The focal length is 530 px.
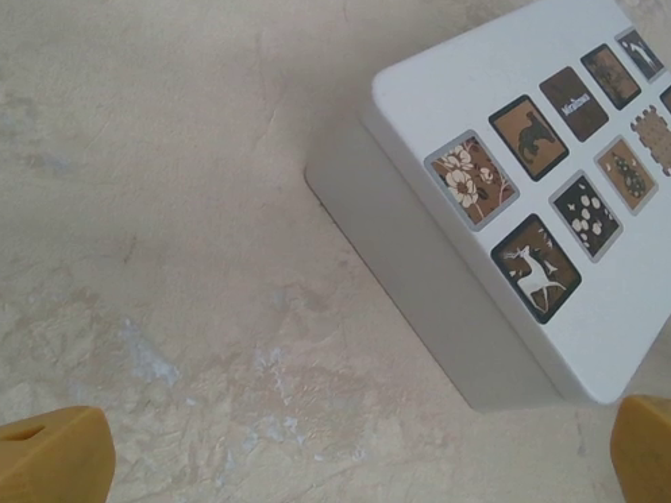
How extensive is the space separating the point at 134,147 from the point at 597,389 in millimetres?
241

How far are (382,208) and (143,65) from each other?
148 mm

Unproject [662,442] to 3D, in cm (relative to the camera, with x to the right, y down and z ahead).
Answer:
(5.0, 2.9, 7.9)

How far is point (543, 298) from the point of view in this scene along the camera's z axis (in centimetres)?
22.5

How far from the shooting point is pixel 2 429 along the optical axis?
0.08m

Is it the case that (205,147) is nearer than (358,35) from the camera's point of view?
Yes

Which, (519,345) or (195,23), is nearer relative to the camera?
(519,345)

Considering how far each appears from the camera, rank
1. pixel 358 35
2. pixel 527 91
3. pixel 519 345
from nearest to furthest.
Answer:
pixel 519 345
pixel 527 91
pixel 358 35

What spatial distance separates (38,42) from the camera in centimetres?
25.9

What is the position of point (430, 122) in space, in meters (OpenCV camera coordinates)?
(0.042, -0.057, 0.230)

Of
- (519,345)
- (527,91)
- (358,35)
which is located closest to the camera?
(519,345)

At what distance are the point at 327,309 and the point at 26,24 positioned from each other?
205 mm

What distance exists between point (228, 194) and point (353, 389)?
0.386 ft

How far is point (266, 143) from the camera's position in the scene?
29.4 centimetres

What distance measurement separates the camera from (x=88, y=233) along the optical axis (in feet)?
0.79

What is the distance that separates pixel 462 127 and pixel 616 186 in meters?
0.10

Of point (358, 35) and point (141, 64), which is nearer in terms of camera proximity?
point (141, 64)

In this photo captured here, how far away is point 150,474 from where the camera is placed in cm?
22.0

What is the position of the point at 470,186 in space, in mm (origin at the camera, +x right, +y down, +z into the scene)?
(59, -28, 228)

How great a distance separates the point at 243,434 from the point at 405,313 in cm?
10.6

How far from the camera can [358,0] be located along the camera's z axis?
362 millimetres

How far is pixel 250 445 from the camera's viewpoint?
240mm

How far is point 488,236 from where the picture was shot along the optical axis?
22.3 cm
